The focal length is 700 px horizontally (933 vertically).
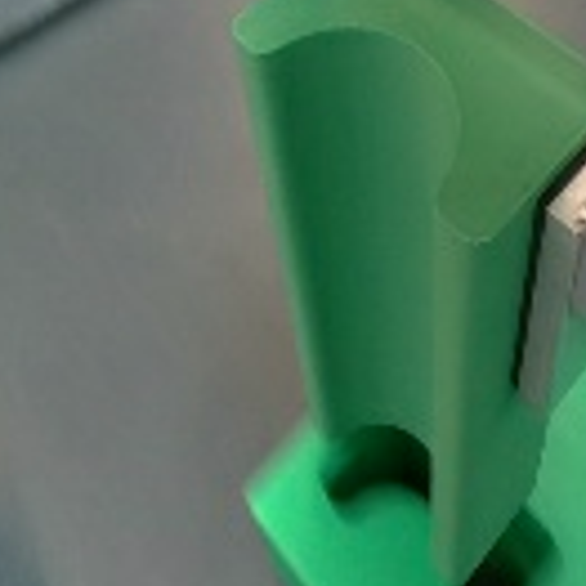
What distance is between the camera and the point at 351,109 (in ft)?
0.451

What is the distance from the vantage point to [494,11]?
4.85 inches

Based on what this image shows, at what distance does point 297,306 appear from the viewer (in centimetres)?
17.0

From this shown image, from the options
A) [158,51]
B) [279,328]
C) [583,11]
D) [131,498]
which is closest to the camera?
[131,498]

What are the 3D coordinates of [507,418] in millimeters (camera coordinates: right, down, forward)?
(44, 19, 138)

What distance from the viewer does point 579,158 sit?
107 millimetres

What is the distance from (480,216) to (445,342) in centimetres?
2.1

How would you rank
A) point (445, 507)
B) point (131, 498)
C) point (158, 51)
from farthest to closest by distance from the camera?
1. point (158, 51)
2. point (131, 498)
3. point (445, 507)

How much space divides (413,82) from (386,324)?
54 millimetres

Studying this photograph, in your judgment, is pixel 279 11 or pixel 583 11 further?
pixel 583 11

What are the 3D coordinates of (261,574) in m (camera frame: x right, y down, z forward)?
(-0.011, 0.076, 0.246)

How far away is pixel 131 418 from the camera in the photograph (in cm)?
28.7

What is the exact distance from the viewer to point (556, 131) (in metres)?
0.107

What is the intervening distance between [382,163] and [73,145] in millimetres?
258

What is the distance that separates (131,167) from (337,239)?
0.708ft

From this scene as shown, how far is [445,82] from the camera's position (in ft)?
0.388

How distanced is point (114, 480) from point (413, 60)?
19.5cm

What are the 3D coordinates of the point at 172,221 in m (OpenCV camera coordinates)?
(-0.053, -0.023, 0.332)

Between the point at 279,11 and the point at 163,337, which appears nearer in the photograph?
the point at 279,11

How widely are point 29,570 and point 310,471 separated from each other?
0.122 metres

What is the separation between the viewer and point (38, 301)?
32.2cm

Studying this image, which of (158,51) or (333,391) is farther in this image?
(158,51)

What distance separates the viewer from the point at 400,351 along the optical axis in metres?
0.170
